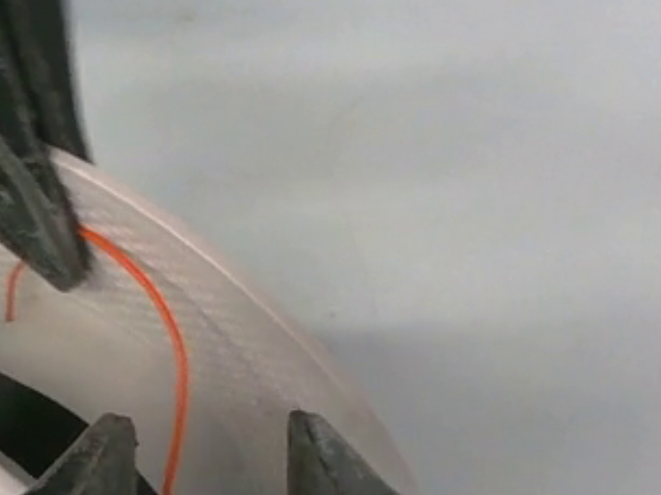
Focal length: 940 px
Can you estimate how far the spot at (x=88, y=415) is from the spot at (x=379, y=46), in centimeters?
About 33.8 centimeters apart.
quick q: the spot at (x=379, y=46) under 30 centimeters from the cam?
No
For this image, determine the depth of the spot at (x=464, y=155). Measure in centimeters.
Roughly 49.2 centimeters from the viewpoint.
